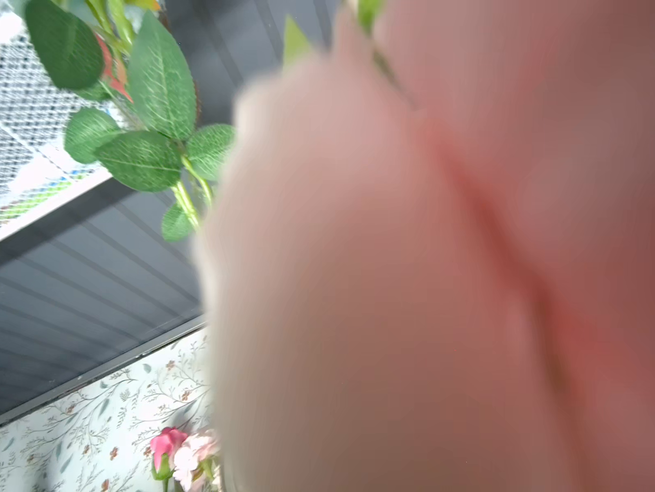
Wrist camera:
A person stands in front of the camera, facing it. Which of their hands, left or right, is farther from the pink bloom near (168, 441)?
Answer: left
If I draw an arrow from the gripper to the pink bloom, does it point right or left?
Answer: left
